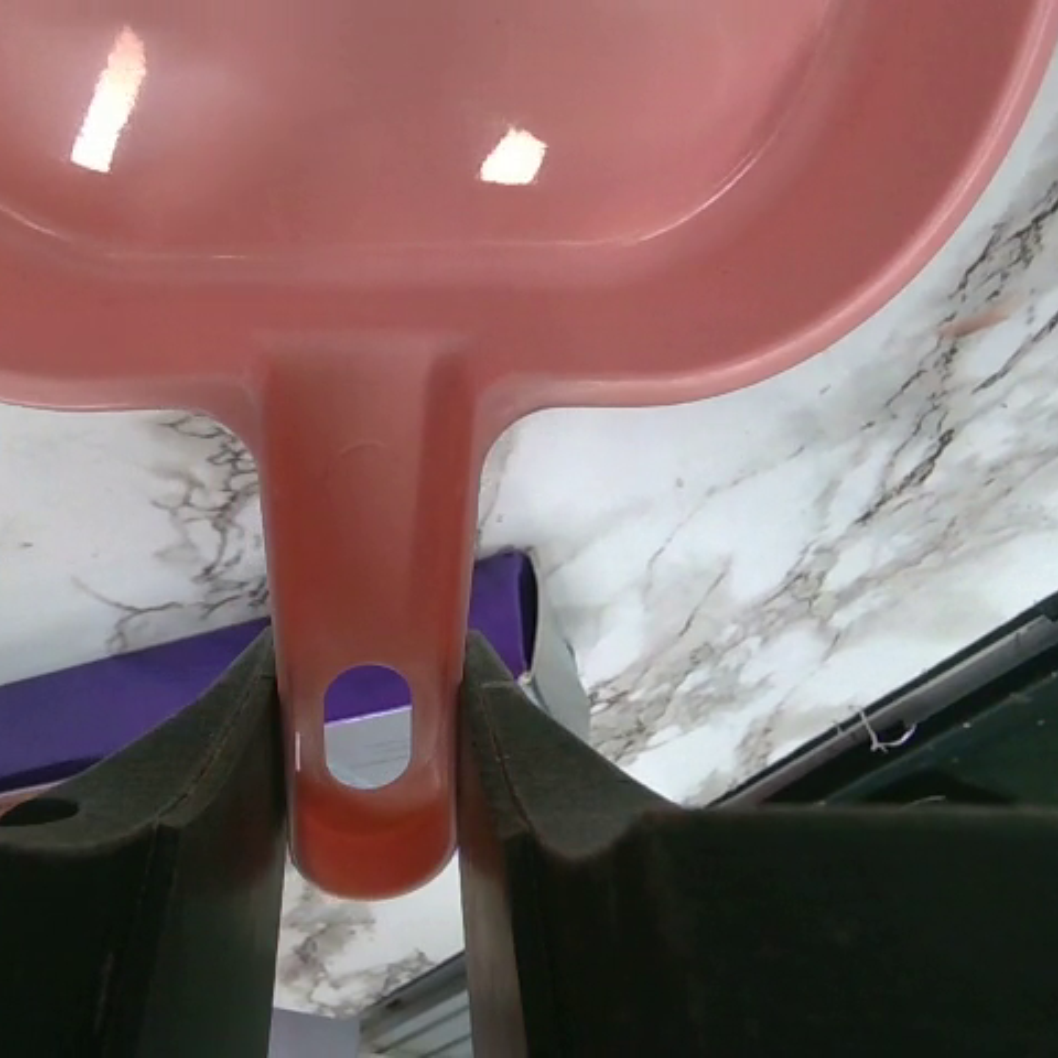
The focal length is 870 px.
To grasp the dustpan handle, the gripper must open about 2.5 cm.
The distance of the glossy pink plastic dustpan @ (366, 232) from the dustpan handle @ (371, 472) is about 3.6 cm.
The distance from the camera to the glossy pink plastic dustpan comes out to 11.7 cm.
